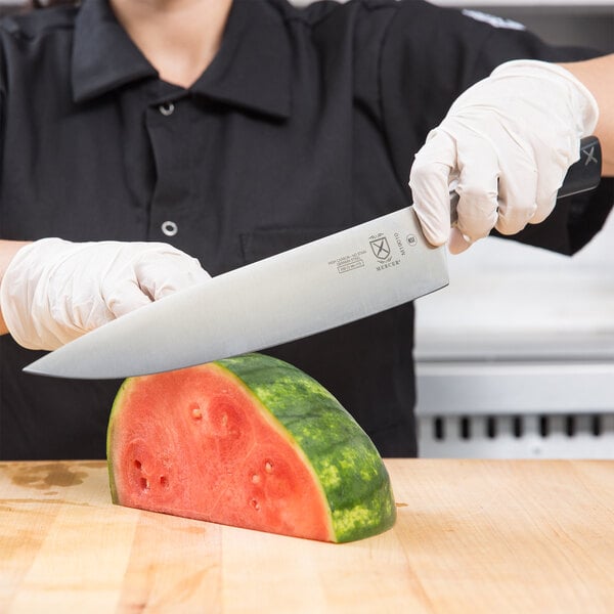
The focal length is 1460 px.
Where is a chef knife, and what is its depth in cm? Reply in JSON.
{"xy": [278, 299], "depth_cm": 82.1}
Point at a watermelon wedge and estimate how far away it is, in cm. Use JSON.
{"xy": [247, 452], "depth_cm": 82.3}
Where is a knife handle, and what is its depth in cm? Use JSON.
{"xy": [572, 179], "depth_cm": 88.4}
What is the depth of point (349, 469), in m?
0.80
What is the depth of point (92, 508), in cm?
84.1
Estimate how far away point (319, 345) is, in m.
1.02
